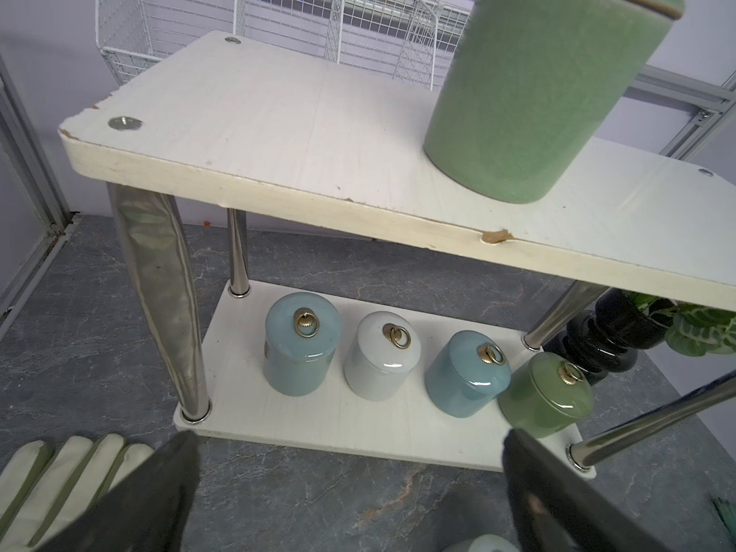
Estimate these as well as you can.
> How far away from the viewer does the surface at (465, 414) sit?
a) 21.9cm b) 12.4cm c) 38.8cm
c
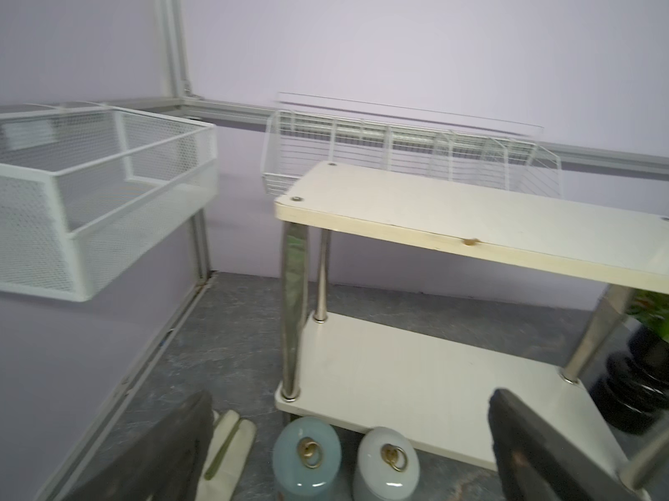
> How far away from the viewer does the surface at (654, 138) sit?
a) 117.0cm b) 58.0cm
b
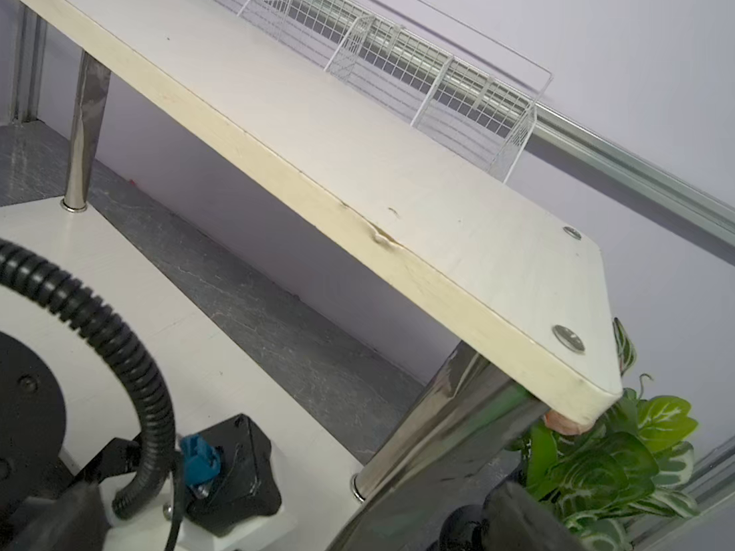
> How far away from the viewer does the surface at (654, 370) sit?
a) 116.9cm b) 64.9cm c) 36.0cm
b
